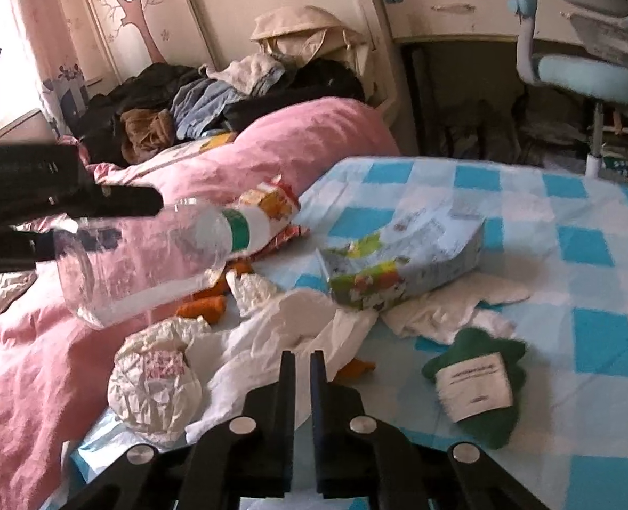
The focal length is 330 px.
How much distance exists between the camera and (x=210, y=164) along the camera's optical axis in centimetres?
45.4

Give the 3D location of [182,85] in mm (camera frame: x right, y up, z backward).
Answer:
(-440, 592, -955)

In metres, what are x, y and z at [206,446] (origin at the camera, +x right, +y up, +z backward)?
(-0.026, -0.045, -0.065)

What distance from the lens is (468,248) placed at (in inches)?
8.50

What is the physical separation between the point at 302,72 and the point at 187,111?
1.169ft

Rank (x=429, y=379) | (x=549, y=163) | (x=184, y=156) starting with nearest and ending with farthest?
(x=429, y=379) < (x=184, y=156) < (x=549, y=163)

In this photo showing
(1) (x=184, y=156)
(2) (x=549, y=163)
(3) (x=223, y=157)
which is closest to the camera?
(3) (x=223, y=157)

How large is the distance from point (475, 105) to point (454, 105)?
100mm

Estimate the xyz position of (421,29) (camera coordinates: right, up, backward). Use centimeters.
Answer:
(32.6, 68.8, -78.0)

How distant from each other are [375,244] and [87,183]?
196 mm

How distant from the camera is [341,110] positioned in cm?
57.6

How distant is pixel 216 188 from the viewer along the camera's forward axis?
402 mm

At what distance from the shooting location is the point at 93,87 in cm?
116.4

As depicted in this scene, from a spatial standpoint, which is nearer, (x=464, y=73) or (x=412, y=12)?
(x=412, y=12)

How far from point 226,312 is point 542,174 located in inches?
15.39

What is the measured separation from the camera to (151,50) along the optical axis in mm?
1110

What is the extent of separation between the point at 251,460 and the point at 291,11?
97.1 centimetres

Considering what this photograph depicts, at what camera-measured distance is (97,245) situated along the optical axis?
0.424 ft

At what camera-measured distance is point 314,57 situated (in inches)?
32.11

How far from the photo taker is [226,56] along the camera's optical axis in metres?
1.06

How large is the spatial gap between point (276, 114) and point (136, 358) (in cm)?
56.5

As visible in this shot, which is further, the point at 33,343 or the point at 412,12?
the point at 412,12
